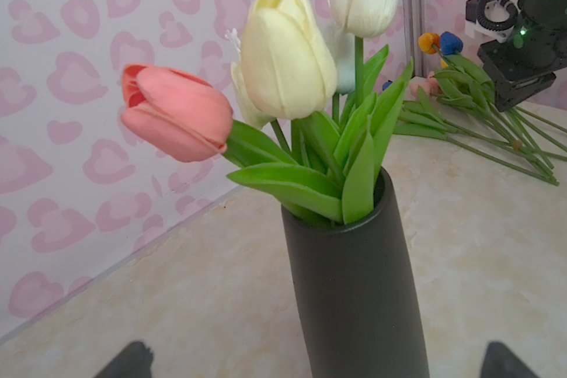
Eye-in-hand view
A robot reported the dark vase at <351, 267> as the more distant object compared with the pink tulip at <180, 114>. Was that report accurate? Yes
If the pink tulip at <180, 114> were picked up and set down right beside the dark vase at <351, 267>, would it have moved mostly away from the camera or toward the camera? Away from the camera
Turn this photo upside down. Is the pink tulip at <180, 114> then to the right or left of the gripper? Right
Suppose someone exchanges the positions of the dark vase at <351, 267> and the pink tulip at <180, 114>; where would the dark vase at <351, 267> sit relative to the pink tulip at <180, 114> in the photo, left or right? Left
